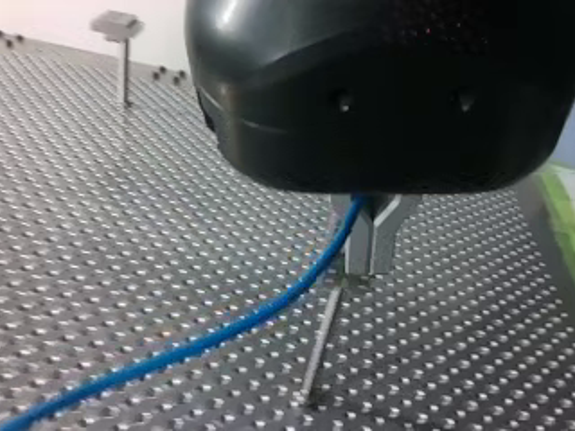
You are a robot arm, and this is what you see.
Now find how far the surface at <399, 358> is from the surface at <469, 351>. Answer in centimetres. 6.4
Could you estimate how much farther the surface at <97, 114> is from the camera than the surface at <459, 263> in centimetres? 14.3
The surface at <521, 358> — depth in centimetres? 43.8
